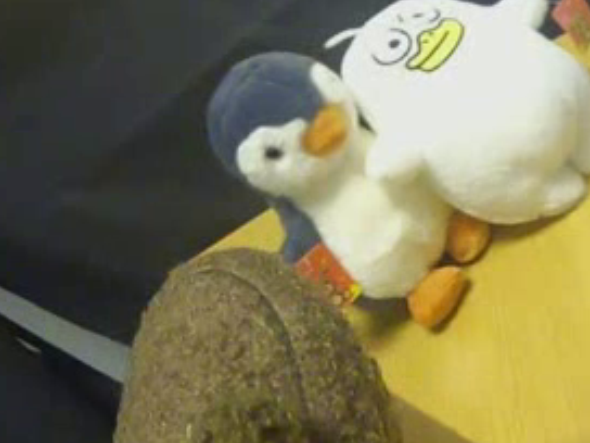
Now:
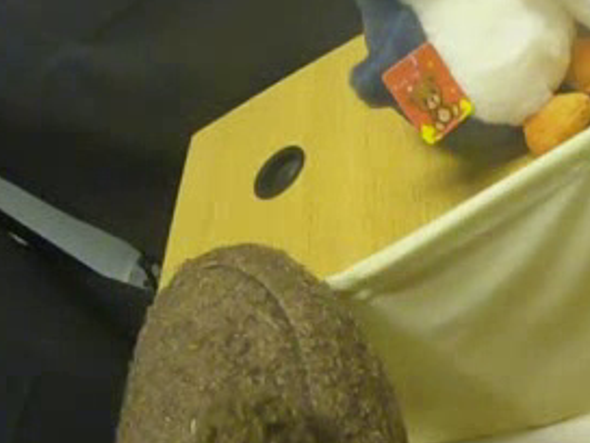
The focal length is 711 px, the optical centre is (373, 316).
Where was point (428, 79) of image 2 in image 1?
[322, 273]
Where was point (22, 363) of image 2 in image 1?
out of view
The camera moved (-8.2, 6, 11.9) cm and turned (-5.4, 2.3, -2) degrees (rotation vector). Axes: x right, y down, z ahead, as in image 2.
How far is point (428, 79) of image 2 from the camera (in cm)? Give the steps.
Match in image 1: (322, 273)
Lens distortion: too large to triangulate
Estimated depth ~ 35.4 cm
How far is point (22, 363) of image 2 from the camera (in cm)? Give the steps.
Match in image 1: out of view, so can't triangulate
Estimated depth ~ 79.5 cm
